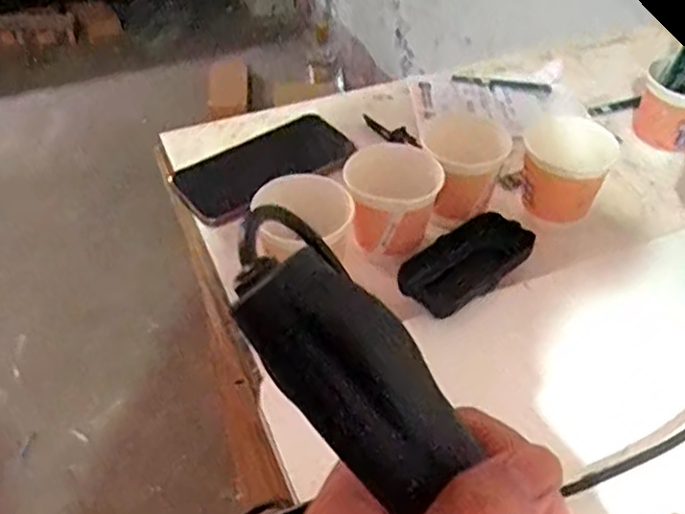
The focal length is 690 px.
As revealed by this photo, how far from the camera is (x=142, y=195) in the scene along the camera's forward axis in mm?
1650

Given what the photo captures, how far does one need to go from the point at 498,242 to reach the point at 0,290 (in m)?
1.292

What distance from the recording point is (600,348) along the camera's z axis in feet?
1.546

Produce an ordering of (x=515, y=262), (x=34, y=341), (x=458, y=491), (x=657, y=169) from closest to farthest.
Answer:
(x=458, y=491), (x=515, y=262), (x=657, y=169), (x=34, y=341)

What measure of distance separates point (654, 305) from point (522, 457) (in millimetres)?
344

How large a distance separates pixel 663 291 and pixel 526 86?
0.290 m

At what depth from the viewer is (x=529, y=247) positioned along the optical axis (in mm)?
514

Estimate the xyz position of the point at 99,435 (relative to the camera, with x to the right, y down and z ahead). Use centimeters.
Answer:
(-41.9, 30.8, 118.5)

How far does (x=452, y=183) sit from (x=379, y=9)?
1.319m

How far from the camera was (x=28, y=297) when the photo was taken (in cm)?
145.9

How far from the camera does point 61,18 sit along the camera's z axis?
2.031m

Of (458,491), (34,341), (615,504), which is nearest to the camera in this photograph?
(458,491)

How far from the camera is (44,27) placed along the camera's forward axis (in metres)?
2.076

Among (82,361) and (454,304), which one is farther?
(82,361)

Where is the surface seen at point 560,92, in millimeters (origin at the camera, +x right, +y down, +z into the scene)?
(221, -167, 699)

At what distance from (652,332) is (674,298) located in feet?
0.128

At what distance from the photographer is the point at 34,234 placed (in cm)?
154.3

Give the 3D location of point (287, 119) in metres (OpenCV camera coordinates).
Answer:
(-0.052, -0.130, 0.649)

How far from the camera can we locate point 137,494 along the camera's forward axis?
45.03 inches

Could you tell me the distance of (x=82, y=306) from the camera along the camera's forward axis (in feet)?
4.979

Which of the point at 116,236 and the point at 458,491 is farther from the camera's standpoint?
the point at 116,236

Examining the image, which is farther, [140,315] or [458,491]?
[140,315]

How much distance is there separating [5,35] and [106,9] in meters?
0.327
